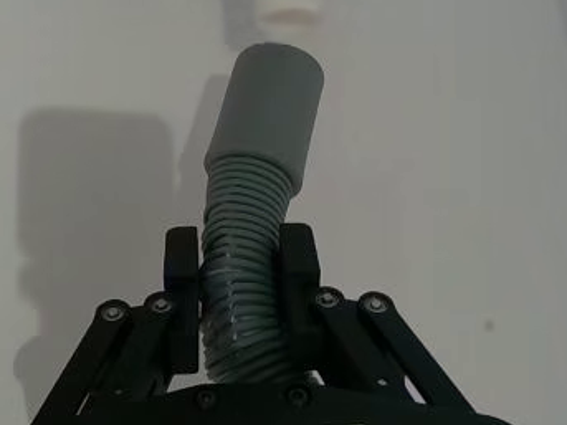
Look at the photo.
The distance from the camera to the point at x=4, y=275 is one hundred sixty-eight millimetres.
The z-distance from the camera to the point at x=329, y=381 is one hundred fifty-one millimetres.
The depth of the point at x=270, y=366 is one hundred fifty-three millimetres.
